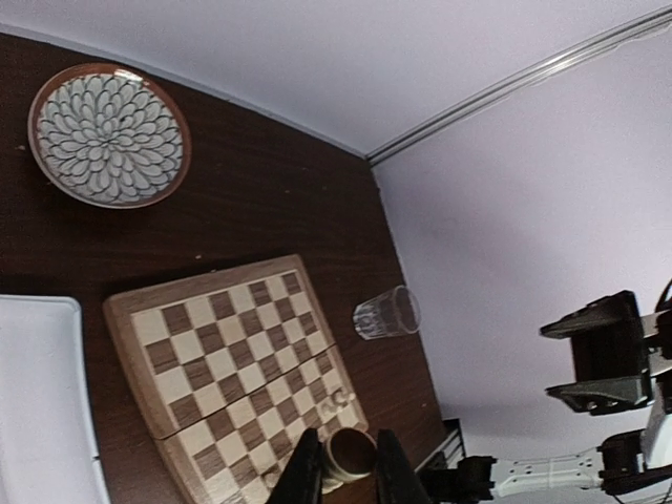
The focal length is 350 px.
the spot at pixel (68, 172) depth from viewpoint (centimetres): 28.5
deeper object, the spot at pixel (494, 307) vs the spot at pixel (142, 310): spot at pixel (494, 307)
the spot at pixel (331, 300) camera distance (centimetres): 57.6
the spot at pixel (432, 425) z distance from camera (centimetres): 68.8
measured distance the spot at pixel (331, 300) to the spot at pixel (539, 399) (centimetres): 52.6
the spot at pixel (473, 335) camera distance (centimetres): 77.5
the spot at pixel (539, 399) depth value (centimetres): 67.1
